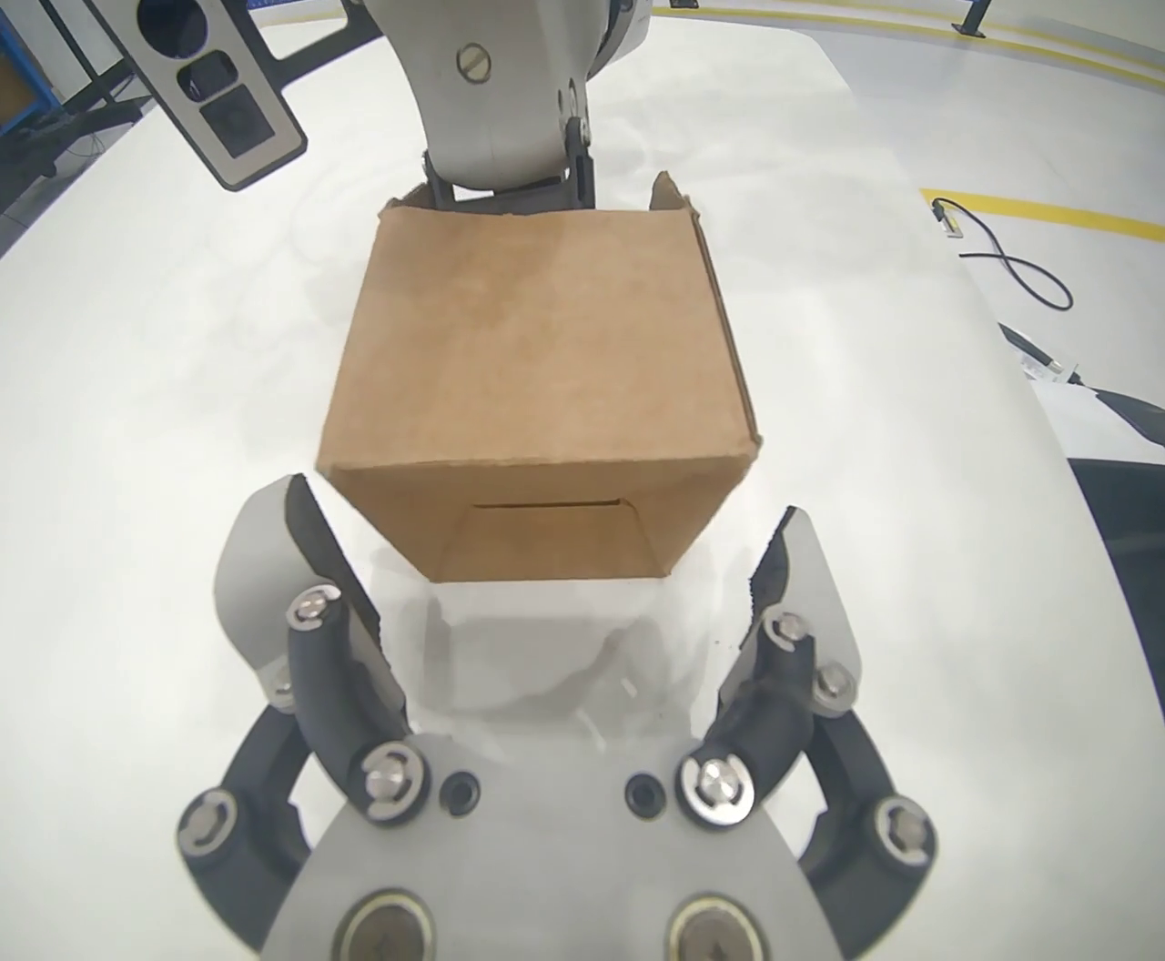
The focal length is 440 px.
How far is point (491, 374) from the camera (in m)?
0.091
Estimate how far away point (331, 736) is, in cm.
6.1
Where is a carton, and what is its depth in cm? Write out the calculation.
Pixel: (538, 364)
Opposite edges: (334, 395), (741, 370)
Apparent size = √((741 - 334)² + (395 - 370)²) = 408 px
True size ≈ 8.4 cm
Distance = focal length · true size / apparent size = 440 · 8.4 / 408 = 9.1 cm
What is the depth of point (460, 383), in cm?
8.9
